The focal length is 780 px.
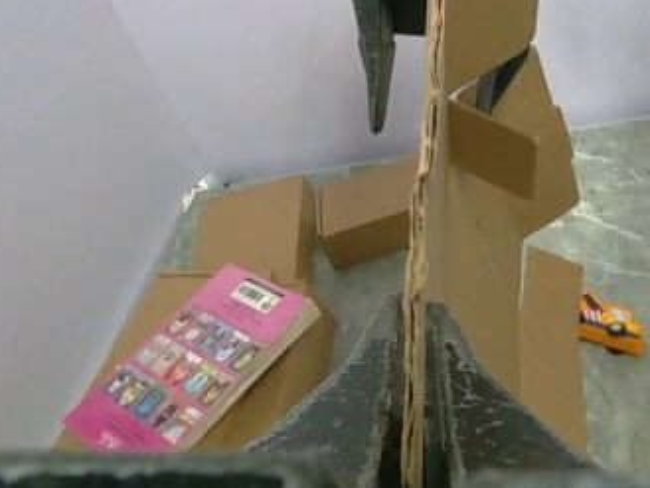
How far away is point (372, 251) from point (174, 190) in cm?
33.3

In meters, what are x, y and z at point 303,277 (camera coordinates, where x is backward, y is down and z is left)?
(-0.831, 0.035, 0.021)

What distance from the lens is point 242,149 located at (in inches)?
42.06

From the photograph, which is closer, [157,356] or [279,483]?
[279,483]

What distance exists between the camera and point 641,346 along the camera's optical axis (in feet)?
2.032

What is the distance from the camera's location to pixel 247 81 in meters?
0.987

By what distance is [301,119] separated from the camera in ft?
3.313

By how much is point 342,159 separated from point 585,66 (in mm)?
344

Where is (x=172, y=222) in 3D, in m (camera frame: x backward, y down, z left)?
(-1.037, -0.029, 0.194)

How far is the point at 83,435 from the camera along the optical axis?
25.96 inches

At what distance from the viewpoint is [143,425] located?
0.642m

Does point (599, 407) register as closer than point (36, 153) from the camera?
Yes

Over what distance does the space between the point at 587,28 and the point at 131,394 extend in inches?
23.72

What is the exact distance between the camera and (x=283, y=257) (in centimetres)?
83.8

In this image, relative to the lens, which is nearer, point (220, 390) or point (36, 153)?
point (220, 390)

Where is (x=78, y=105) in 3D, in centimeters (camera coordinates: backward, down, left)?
(-88.7, -15.3, 27.0)

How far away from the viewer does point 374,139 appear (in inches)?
39.90

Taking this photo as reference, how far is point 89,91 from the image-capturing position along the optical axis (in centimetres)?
90.8

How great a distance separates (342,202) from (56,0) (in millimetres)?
379

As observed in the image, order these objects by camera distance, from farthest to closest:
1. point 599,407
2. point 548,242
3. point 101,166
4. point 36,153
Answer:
point 101,166
point 36,153
point 548,242
point 599,407

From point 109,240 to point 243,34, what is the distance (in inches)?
11.31

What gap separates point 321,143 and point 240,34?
17.9cm

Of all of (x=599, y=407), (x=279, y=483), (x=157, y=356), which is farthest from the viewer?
(x=157, y=356)
